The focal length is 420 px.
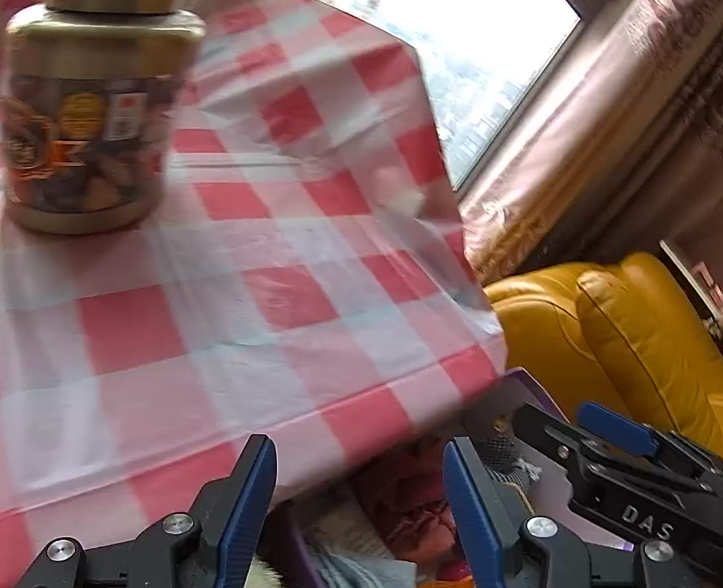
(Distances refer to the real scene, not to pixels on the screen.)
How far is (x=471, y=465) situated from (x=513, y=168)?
1.174 meters

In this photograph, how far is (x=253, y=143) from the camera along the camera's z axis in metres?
0.415

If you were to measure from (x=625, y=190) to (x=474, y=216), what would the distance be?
0.706 meters

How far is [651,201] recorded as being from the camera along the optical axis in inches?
51.54

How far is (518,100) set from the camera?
4.337 ft

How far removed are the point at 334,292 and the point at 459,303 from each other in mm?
135

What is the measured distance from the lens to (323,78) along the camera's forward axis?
404 mm

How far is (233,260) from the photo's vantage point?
0.284m

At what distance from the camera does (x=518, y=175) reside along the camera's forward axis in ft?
3.630

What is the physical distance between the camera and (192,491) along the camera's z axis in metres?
0.165

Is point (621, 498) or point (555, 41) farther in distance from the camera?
point (555, 41)

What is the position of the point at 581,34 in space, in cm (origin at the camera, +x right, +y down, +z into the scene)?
(77.1, -94.7, 111.4)

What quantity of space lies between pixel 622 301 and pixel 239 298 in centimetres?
56.7

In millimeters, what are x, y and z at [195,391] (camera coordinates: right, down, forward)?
(-88, 50, 202)

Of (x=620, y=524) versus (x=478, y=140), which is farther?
(x=478, y=140)

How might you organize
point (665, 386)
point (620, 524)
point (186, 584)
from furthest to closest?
1. point (665, 386)
2. point (620, 524)
3. point (186, 584)

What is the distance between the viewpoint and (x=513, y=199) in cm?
112.7

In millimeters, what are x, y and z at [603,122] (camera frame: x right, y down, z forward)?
(642, -476, 911)

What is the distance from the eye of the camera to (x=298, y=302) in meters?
0.284

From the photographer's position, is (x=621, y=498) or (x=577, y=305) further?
(x=577, y=305)

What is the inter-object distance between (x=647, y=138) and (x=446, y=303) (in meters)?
1.454

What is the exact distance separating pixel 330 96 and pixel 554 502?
19.87 inches

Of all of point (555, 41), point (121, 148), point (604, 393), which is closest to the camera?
point (121, 148)
